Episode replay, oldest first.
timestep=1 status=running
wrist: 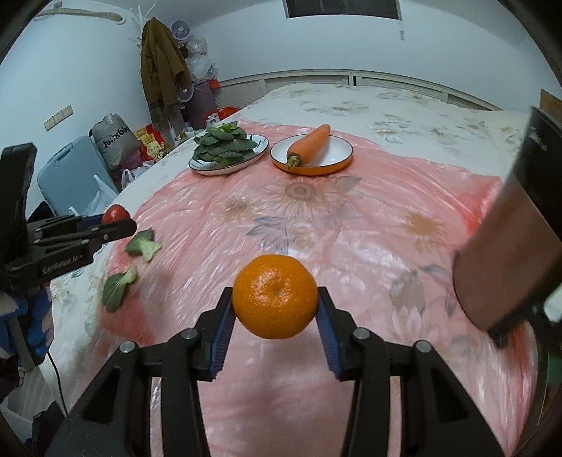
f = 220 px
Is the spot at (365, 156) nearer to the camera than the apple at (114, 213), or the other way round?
apple at (114, 213)
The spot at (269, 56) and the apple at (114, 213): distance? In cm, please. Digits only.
197.6
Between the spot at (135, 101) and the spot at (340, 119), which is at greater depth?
spot at (135, 101)
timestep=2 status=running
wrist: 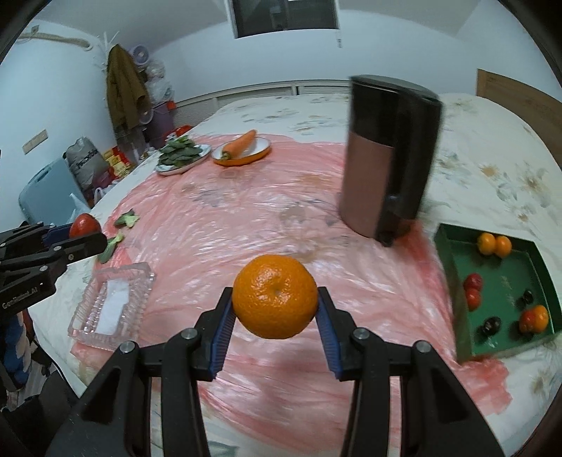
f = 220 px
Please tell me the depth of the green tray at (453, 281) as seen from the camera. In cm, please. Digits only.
20.5
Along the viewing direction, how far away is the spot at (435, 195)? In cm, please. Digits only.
35.8
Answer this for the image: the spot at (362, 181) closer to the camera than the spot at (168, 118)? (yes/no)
yes
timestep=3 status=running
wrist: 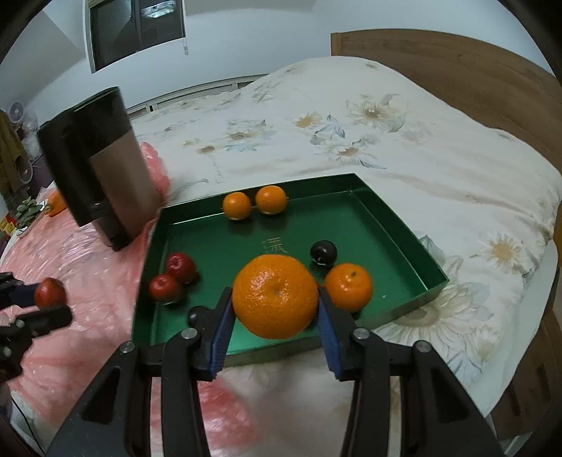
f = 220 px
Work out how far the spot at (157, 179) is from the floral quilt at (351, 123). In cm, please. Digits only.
48.1
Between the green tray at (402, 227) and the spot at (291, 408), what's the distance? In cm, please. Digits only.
22.0
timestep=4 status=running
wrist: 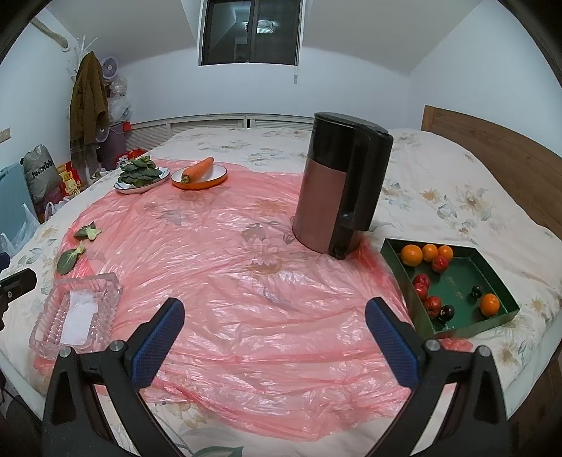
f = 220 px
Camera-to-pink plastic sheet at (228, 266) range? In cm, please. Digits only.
31.4
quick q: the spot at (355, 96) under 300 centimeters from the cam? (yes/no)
yes
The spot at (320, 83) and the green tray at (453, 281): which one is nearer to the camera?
green tray at (453, 281)
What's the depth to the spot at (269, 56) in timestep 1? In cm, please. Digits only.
140.3
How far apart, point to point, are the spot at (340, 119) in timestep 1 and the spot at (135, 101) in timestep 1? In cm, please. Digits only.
167.1
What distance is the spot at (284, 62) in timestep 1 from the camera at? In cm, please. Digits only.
141.8
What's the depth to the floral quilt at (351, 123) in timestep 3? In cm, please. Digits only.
48.4
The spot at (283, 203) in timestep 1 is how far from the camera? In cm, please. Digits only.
32.9
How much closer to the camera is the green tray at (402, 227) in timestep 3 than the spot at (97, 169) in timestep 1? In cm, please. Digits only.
77.2
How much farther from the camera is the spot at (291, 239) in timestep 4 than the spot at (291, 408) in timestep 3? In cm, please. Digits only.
28.1
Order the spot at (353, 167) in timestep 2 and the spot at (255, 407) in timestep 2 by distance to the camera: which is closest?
spot at (255, 407) in timestep 2
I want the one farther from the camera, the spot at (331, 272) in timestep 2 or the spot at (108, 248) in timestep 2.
spot at (108, 248) in timestep 2
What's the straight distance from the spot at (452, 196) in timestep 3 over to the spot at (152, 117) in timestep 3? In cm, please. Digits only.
144.2
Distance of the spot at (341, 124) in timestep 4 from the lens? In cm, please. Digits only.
27.2
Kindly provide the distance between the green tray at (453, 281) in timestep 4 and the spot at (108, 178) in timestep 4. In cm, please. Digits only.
108.9
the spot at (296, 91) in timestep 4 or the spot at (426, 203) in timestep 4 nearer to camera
spot at (426, 203) in timestep 4
